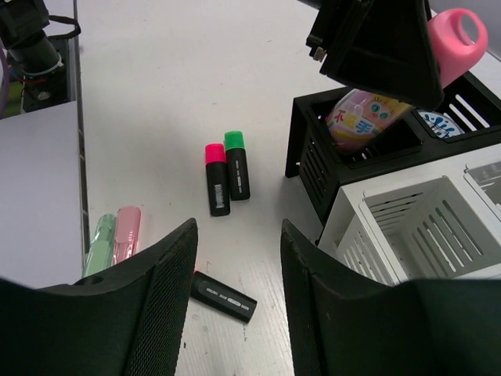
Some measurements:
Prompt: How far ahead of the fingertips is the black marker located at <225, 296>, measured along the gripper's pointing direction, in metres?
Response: 0.033

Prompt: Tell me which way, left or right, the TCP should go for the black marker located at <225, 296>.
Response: left

